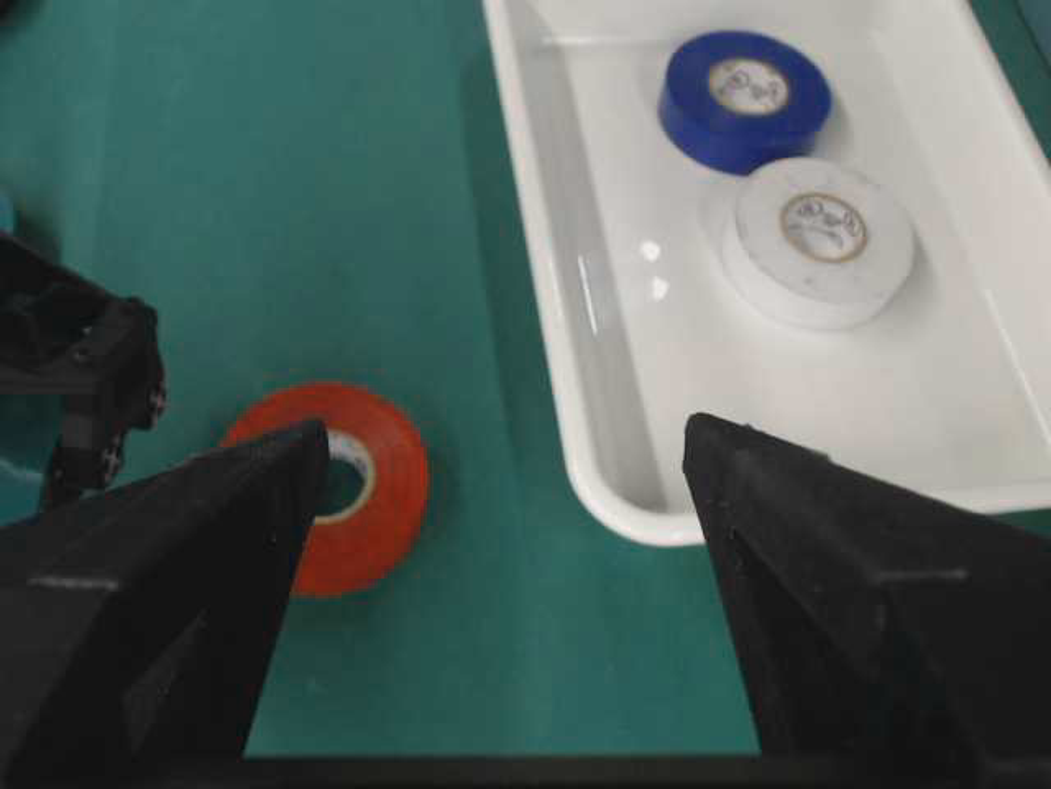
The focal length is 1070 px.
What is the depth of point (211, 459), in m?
0.128
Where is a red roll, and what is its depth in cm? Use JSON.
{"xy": [355, 546], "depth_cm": 35.8}
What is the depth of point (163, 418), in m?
0.396
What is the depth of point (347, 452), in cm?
38.4
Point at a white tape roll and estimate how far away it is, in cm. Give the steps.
Position in the image: (818, 245)
Endpoints: (733, 213), (904, 281)
Size in pixels = √((904 − 733)² + (281 − 213)²) = 184 px
Actual size ≈ 7.4 cm
Distance = focal length × actual size ÷ size in pixels = 1070 × 7.4 ÷ 184 = 43.0 cm
